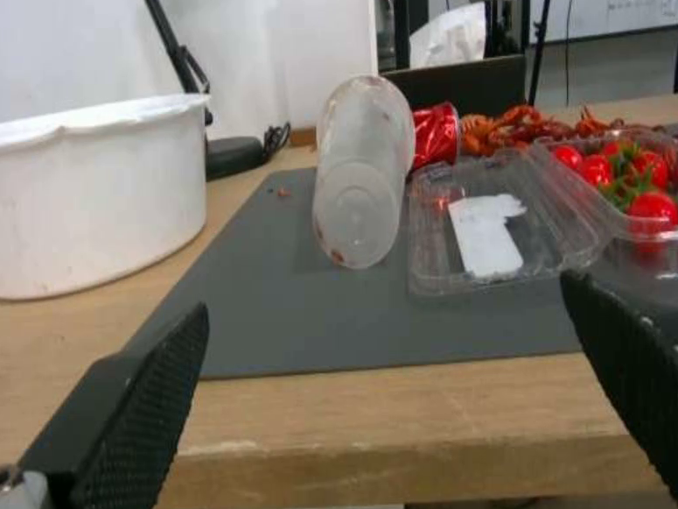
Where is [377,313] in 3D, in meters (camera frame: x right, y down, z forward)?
(0.023, 0.026, 0.248)

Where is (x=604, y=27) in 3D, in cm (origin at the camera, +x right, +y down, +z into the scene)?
(143.9, -91.9, 226.8)

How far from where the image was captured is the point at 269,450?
0.18 meters

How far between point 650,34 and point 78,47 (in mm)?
2833

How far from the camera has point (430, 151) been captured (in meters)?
0.44

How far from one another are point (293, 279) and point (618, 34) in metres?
2.67

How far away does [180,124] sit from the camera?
0.35 m

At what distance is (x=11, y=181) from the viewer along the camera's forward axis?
0.29 m

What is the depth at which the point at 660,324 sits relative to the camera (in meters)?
0.08

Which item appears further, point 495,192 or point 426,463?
point 495,192

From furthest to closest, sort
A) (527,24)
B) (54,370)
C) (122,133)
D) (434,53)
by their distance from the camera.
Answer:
(527,24) → (434,53) → (122,133) → (54,370)

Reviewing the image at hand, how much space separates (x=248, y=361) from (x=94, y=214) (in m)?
0.17

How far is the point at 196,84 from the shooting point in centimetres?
65.8

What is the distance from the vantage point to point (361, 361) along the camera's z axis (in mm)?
212

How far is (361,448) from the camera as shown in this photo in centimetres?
16.9

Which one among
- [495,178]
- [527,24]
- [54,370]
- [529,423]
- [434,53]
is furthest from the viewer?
[527,24]

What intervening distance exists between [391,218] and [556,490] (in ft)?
0.51

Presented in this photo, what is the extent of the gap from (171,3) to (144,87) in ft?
0.41

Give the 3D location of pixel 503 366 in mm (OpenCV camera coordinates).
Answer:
(76, 39, 194)

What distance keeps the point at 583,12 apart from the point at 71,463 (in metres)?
2.77

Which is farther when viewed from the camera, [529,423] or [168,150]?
[168,150]

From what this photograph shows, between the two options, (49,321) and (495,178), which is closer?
(49,321)

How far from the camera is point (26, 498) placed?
2.56 inches
